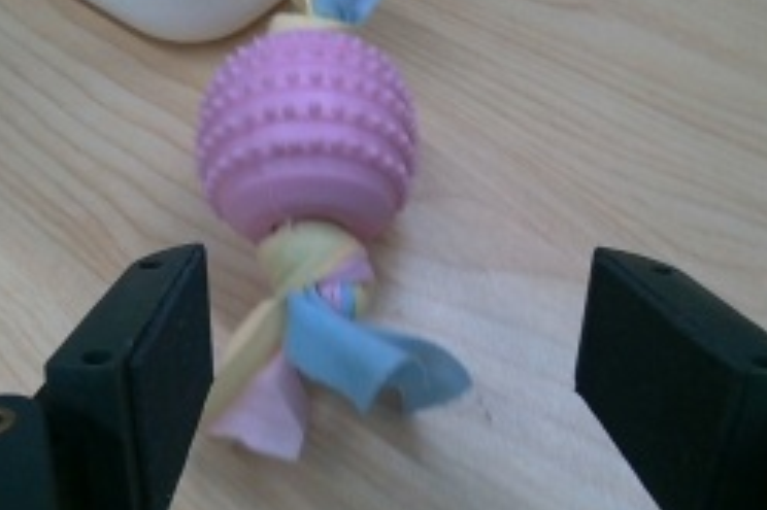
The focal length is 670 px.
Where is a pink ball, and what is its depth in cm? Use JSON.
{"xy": [307, 112], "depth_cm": 14.7}
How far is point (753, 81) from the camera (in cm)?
22.2
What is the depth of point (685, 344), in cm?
7.8
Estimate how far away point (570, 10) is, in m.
0.238
